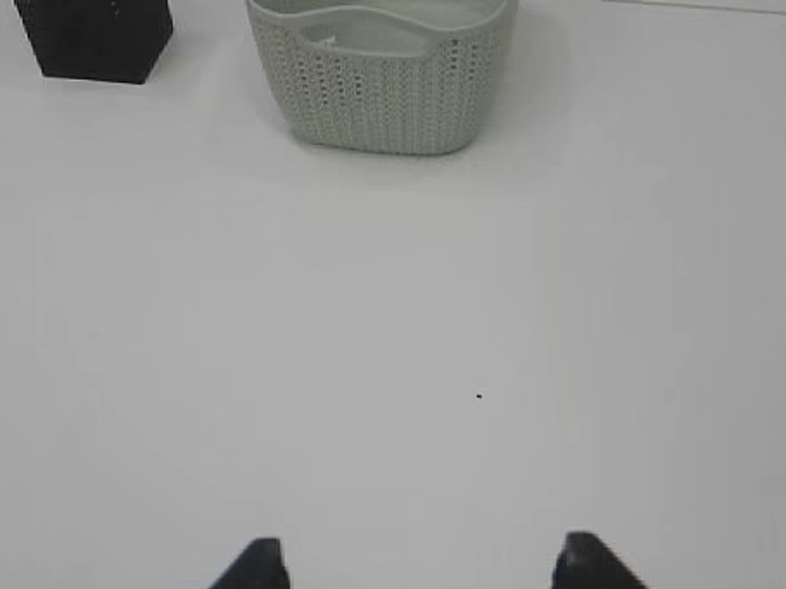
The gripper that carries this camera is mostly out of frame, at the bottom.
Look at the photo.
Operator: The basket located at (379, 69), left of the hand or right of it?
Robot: left
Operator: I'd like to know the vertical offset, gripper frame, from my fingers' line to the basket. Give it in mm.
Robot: 36mm up
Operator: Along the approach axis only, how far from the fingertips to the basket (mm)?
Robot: roughly 397mm
